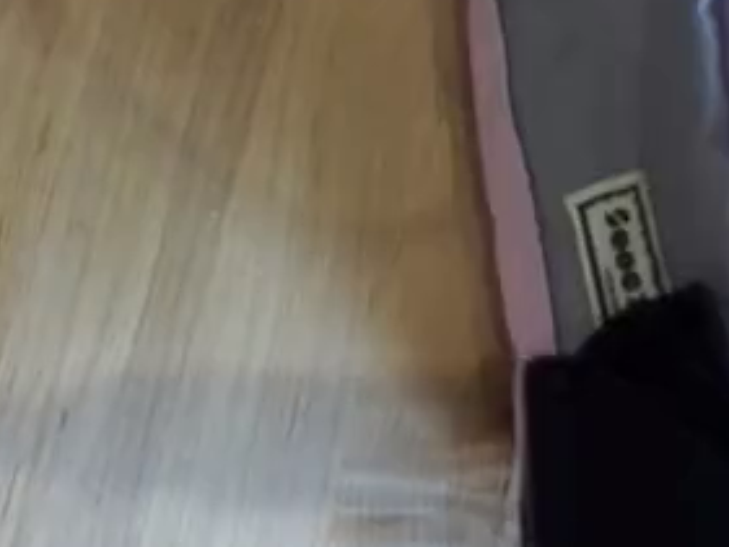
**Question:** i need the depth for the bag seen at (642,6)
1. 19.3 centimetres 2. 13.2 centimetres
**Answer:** 1

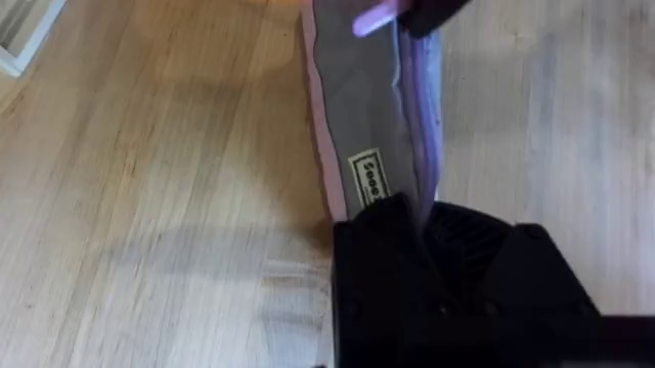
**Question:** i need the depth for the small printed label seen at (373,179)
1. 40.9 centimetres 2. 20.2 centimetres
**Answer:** 2

